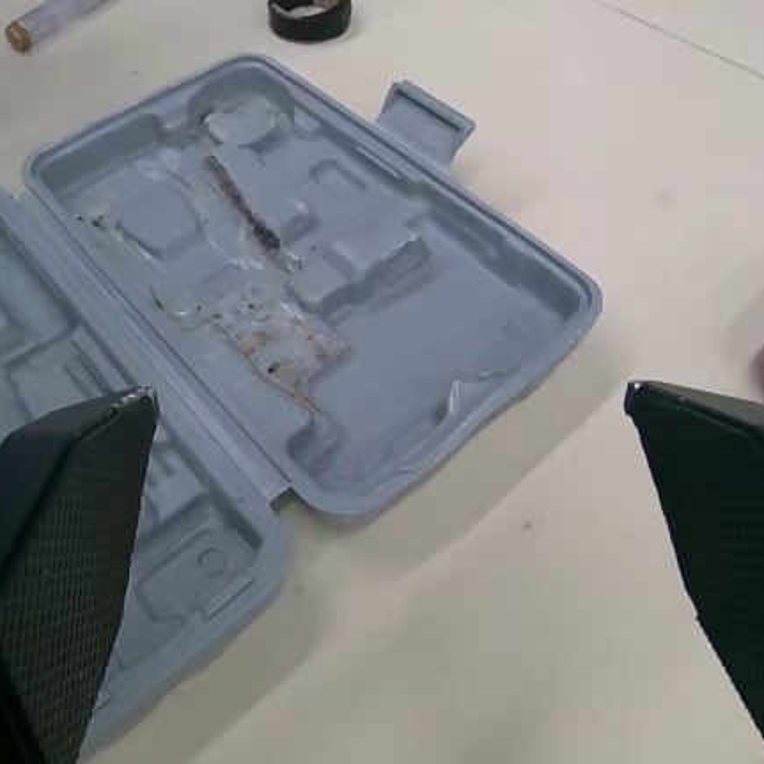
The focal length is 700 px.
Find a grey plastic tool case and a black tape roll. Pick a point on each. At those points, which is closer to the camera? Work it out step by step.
Grey plastic tool case: pixel (245, 250), depth ≈ 25.7 cm
Black tape roll: pixel (293, 25), depth ≈ 34.7 cm
Compare the depths: 25.7 < 34.7
Closer to the camera: grey plastic tool case
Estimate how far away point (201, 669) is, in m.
0.177
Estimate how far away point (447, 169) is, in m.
0.257
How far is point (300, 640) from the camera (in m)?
0.180
